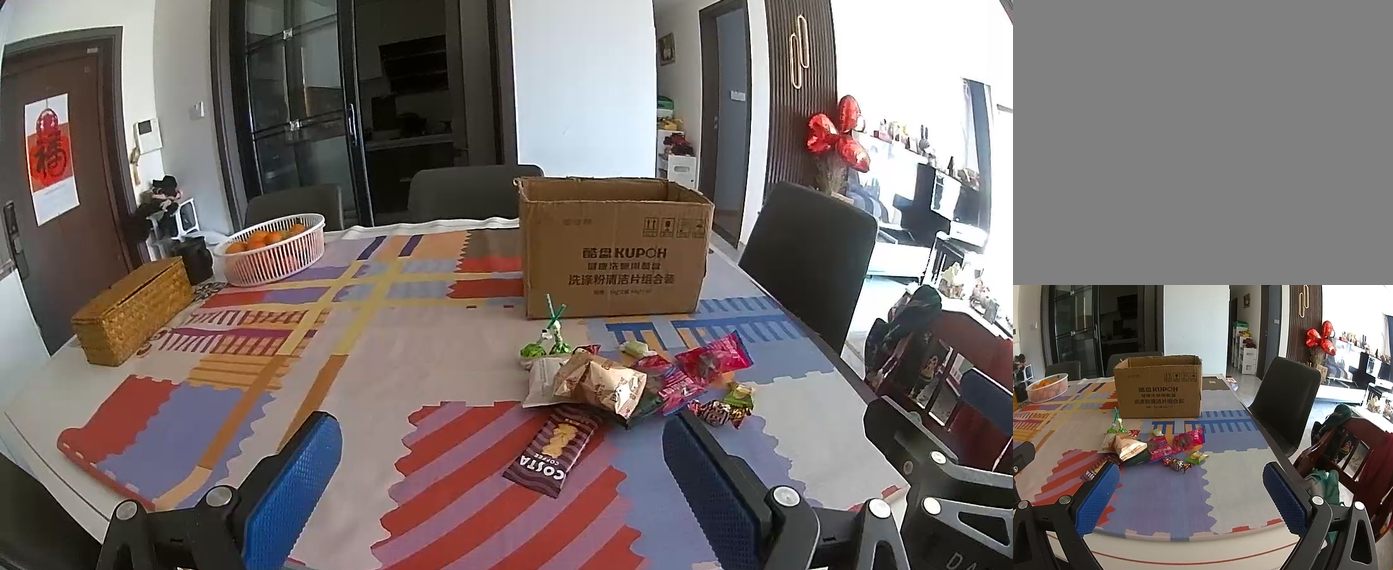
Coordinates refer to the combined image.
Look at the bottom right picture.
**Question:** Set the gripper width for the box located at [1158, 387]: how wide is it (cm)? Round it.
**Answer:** approx. 23 cm

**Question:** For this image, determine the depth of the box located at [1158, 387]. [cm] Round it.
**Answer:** approx. 44 cm

